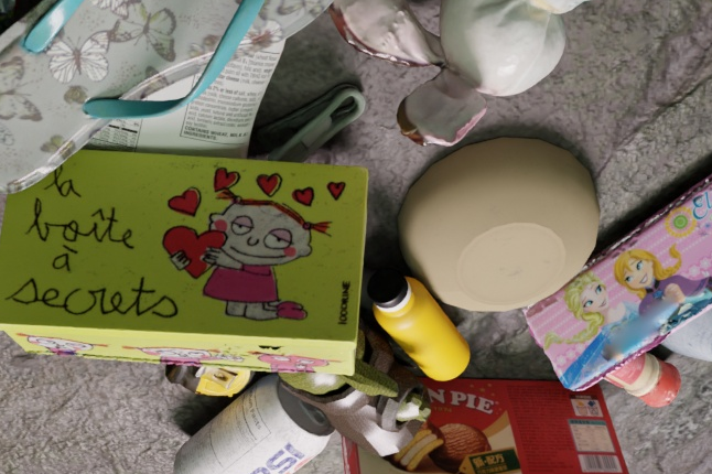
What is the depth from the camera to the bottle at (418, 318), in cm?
77.1
